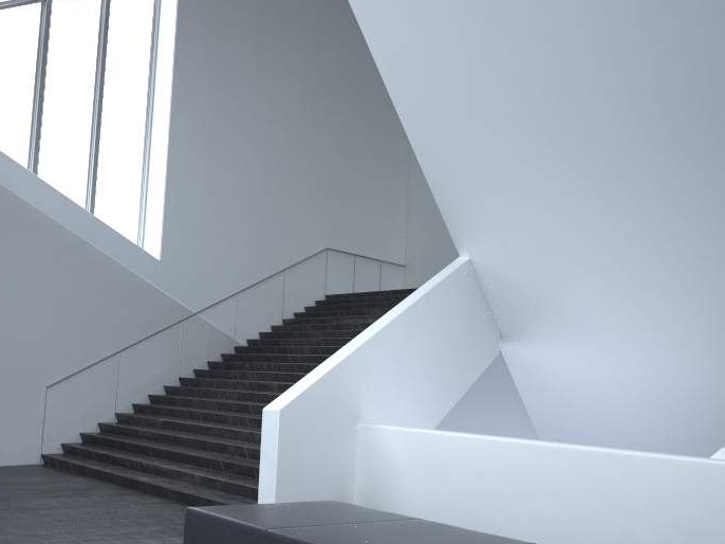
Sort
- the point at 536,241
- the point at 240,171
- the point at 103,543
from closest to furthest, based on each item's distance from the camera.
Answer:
the point at 103,543, the point at 536,241, the point at 240,171

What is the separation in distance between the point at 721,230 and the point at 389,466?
466cm

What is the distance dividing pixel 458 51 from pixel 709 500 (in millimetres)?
6008

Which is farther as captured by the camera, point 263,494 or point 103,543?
point 263,494

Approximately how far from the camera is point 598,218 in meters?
12.1

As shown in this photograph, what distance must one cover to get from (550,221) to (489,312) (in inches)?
145

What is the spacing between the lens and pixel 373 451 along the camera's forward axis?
1153cm

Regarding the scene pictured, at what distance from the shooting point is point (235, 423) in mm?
14230

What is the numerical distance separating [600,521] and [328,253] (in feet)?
45.2

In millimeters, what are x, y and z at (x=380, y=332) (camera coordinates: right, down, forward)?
(242, 807, 12488)

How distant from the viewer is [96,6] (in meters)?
17.4

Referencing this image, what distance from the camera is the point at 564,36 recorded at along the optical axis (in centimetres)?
1001

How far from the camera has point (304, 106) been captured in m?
21.5

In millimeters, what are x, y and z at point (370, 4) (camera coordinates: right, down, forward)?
(99, -3420, 11999)

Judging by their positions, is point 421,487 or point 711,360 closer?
point 421,487

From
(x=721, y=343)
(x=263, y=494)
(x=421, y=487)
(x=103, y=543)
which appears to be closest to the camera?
(x=103, y=543)

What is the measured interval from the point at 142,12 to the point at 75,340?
6732mm

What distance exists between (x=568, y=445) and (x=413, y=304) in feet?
14.8

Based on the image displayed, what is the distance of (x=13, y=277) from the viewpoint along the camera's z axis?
49.3ft

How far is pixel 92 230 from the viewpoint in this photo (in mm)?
16380

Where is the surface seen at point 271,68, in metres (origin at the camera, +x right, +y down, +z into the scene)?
(-2.02, -4.48, 20.53)

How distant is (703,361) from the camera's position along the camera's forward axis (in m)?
13.0

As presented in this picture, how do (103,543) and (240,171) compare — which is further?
(240,171)
